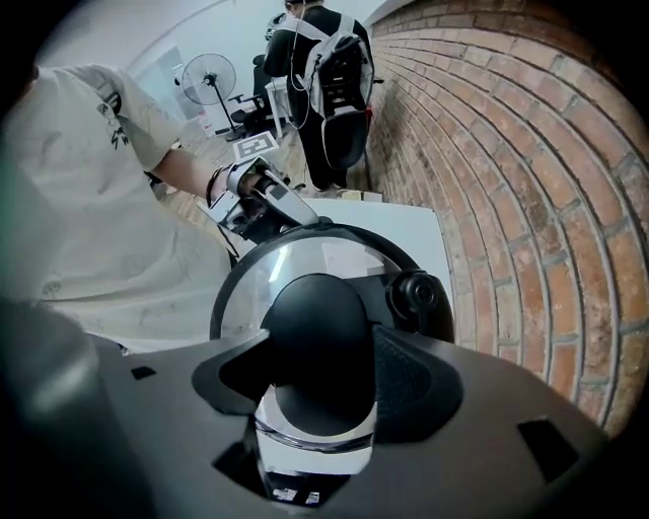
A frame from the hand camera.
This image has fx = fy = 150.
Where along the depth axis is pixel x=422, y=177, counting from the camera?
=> Around 50.1 cm.
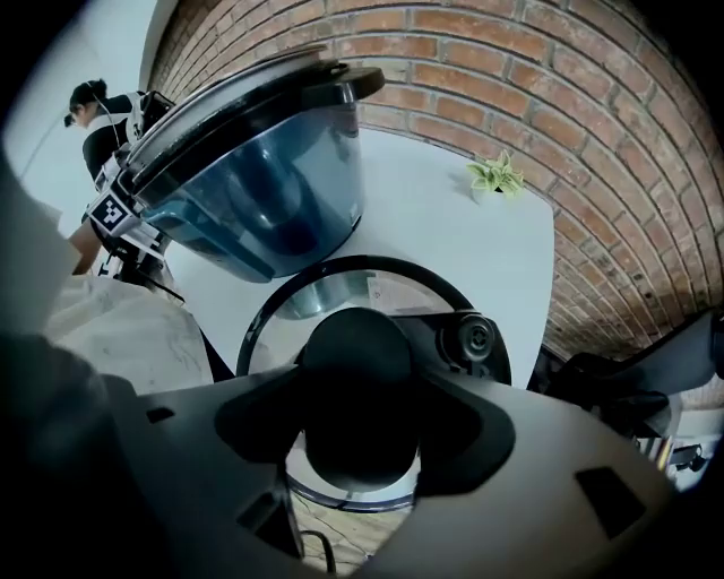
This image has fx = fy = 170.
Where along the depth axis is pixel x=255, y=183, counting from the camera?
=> Around 9.8 cm.
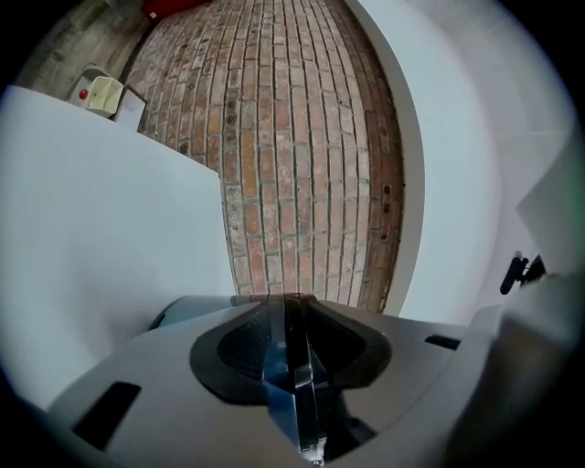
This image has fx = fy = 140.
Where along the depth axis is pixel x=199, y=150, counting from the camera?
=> Around 37.2 cm.
